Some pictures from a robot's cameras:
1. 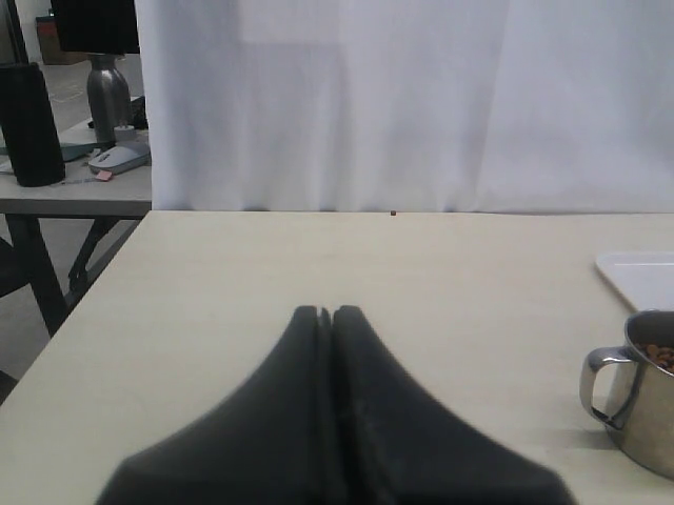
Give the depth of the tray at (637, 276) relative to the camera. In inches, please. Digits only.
21.4
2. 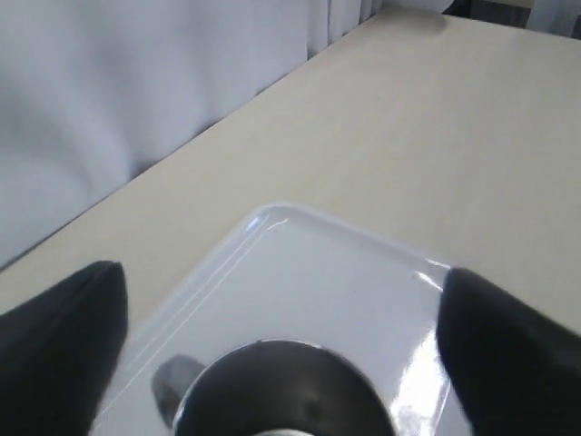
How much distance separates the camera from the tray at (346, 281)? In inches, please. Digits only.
12.5
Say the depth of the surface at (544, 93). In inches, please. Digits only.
21.3
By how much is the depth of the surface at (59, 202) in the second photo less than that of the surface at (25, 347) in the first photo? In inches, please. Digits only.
39.2
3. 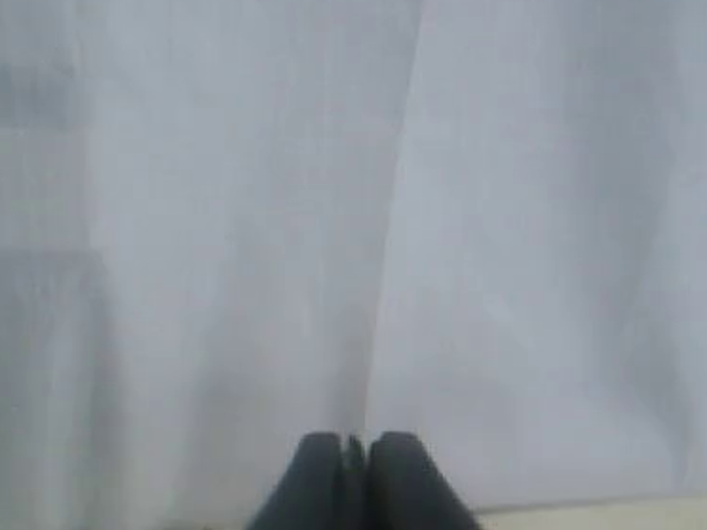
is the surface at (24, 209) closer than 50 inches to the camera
Yes.
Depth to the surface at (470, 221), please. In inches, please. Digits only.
24.7
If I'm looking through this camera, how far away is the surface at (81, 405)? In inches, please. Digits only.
24.4
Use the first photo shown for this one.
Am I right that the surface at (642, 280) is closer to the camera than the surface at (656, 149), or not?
Yes.
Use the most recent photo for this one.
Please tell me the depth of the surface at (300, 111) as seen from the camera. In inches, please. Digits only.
22.7
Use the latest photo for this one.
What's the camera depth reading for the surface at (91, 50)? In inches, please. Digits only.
21.3
